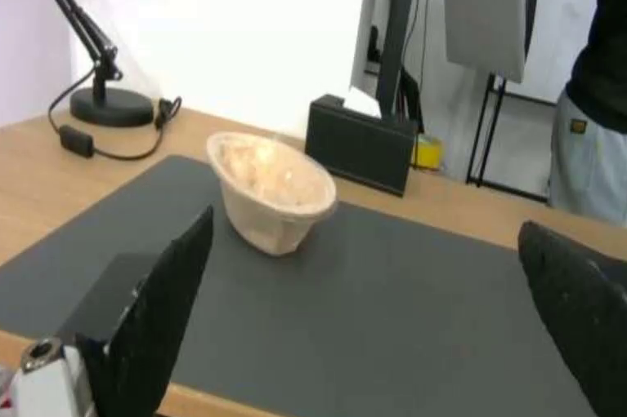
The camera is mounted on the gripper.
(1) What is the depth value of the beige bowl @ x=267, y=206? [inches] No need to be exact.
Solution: 16 in.
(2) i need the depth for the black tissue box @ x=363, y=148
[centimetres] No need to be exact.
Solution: 73 cm.
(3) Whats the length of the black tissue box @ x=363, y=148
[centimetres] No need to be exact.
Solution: 19 cm.
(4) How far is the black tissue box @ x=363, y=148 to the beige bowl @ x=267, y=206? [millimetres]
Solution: 350 mm.
